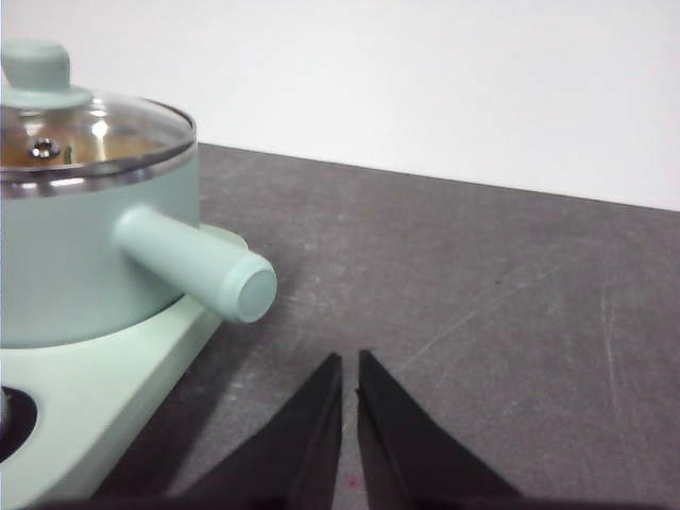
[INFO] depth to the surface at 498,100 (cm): 66.6
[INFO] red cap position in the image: not in this picture
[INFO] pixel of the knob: 37,66
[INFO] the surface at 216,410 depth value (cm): 28.9
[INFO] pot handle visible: yes
